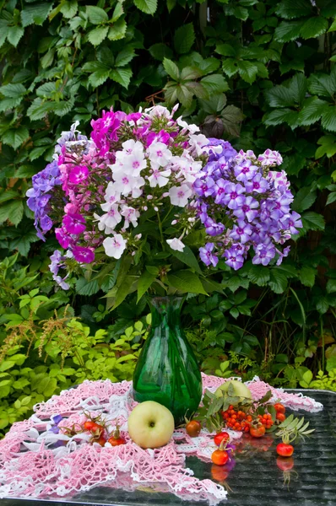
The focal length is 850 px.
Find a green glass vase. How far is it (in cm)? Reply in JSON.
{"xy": [167, 363], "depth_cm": 138.3}
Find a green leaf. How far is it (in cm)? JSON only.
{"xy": [186, 282], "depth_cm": 132.8}
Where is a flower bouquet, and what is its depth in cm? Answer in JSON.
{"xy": [159, 224], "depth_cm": 130.2}
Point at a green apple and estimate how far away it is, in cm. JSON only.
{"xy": [150, 424], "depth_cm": 132.5}
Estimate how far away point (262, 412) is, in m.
1.435
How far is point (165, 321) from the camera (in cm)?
140.9
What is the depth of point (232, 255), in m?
1.338
